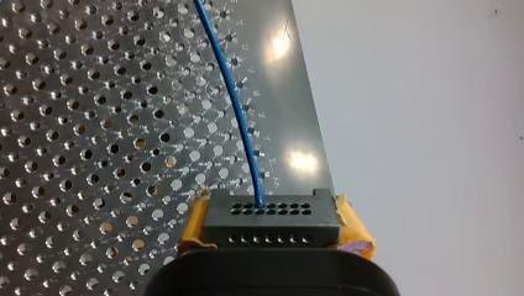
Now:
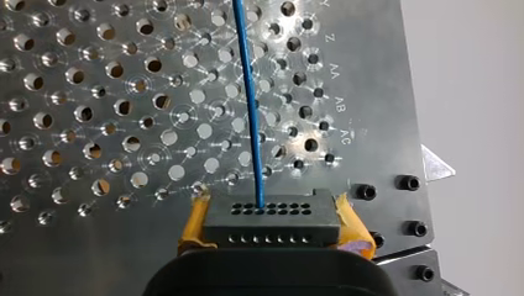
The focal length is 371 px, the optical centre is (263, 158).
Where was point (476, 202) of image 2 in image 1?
[394, 262]
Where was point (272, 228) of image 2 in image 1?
on the gripper
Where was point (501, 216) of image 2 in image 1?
[415, 270]
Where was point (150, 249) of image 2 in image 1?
out of view
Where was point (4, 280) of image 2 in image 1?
out of view
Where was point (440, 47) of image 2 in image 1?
[356, 153]
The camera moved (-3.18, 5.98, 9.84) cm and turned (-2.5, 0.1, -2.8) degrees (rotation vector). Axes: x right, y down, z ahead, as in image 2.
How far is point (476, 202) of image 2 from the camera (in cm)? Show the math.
Same point in image 1: (394, 262)
Lens distortion: small
Without the rotation = (394, 262) rotated by (2.5, -0.1, 2.8) degrees = (387, 251)
Shift in x = 387 - 476 = -89 px
Pixels from centre = 387 - 263 = 124 px
Depth = (focal length * move right - pixels from centre * move ahead) / shift = (371 * (-3.18) - 124 * 9.84) / (-89) = (-1179.78 - 1220.16) / (-89) = -2399.94 / (-89) = 27.0 cm
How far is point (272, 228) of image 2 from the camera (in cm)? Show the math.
Same point in image 1: it moves with the camera, so can't triangulate
Depth by eye ≈ 10.8 cm
